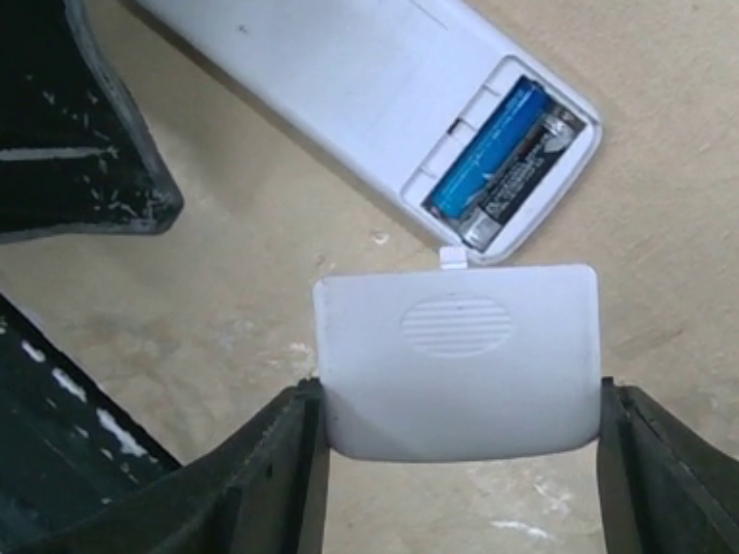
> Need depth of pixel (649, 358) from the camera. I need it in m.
0.238m
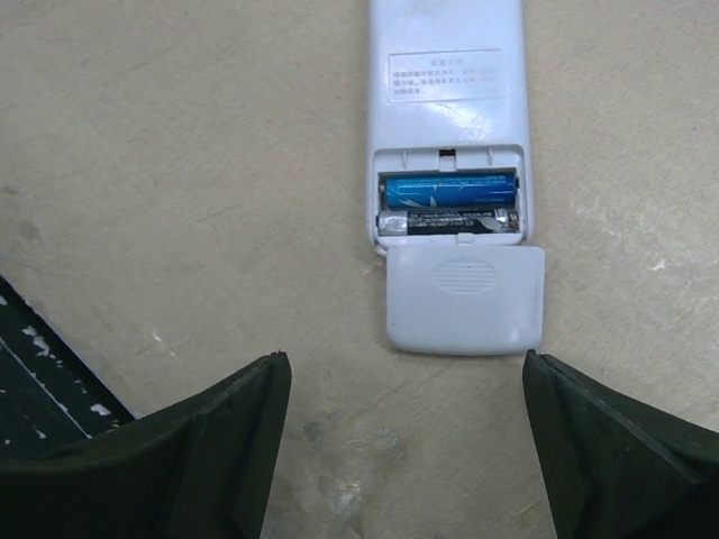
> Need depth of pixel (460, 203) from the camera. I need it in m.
0.158m
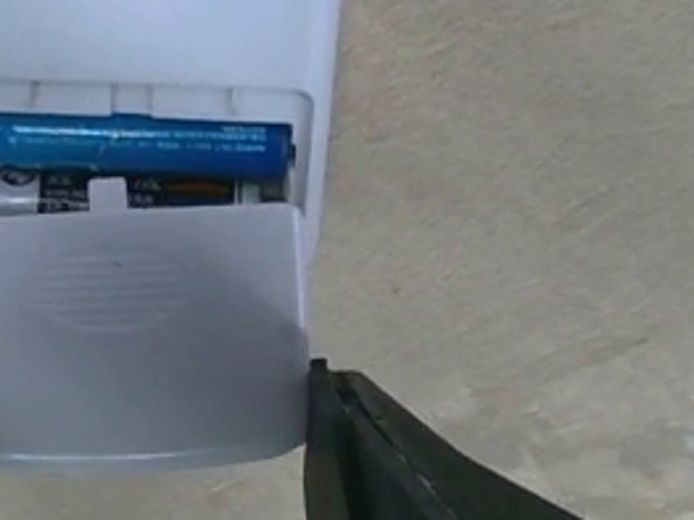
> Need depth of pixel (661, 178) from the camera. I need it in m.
0.184m
